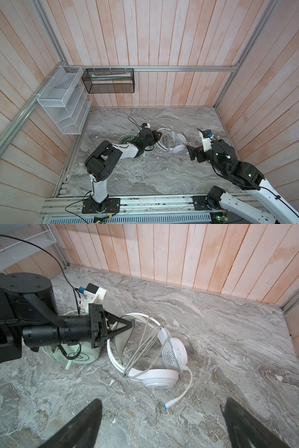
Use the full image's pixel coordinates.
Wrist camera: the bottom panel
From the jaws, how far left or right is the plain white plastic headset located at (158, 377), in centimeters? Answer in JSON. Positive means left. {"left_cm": 0.5}
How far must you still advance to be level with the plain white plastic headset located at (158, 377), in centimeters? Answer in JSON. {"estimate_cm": 13.1}
